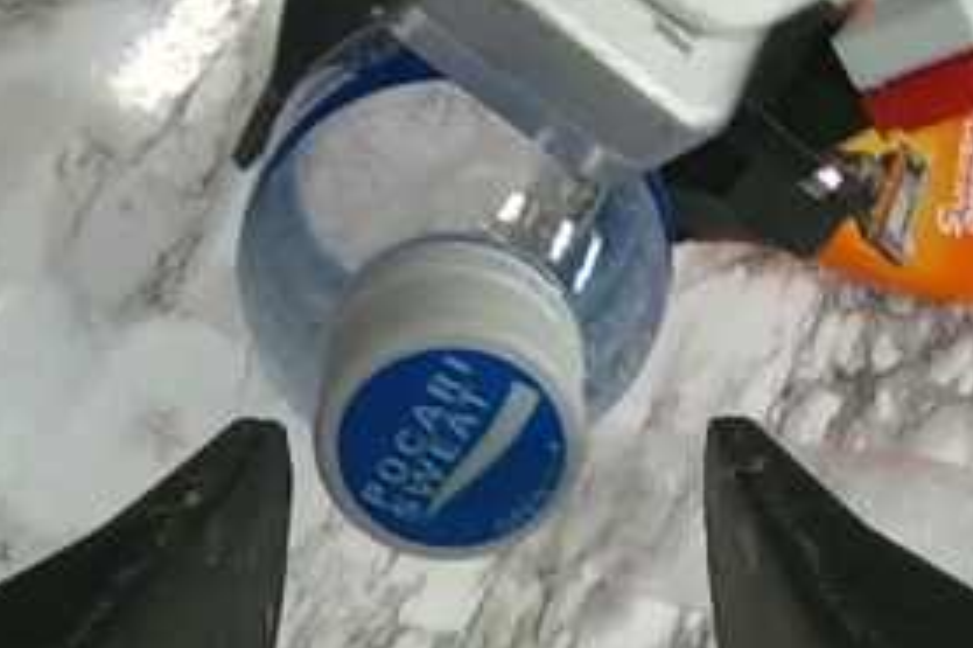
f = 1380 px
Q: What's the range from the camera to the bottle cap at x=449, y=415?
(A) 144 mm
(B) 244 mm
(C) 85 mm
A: A
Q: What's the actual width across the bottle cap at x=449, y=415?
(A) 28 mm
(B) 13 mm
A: A
